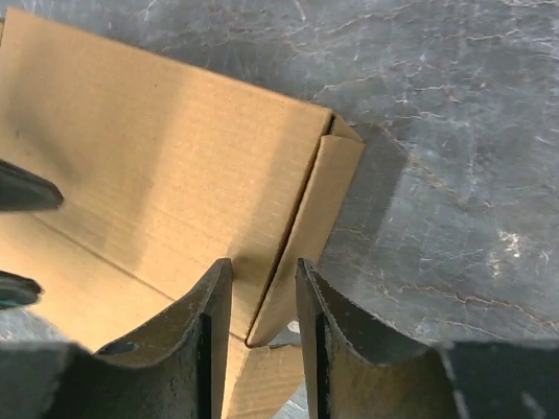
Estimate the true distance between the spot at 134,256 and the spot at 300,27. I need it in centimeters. 12.7
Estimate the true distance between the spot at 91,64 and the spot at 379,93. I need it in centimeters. 12.5
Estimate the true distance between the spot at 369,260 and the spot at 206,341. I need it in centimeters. 11.5
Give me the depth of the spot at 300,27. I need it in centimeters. 18.9
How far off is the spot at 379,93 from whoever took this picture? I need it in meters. 0.177
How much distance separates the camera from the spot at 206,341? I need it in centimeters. 8.5
